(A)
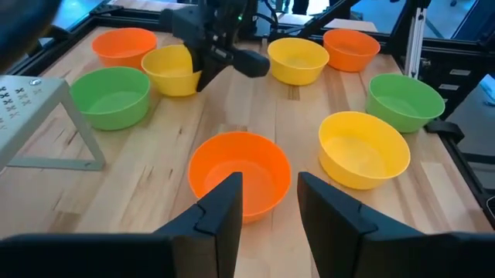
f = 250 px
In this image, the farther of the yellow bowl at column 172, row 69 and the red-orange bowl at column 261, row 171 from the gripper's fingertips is the yellow bowl.
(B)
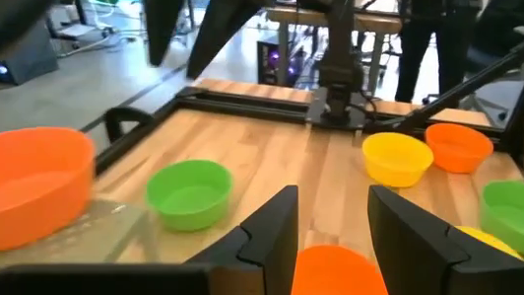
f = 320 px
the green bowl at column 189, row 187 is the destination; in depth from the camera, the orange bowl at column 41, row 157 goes farther
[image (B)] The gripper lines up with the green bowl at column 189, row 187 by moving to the left.
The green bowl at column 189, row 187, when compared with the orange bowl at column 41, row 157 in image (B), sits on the right.
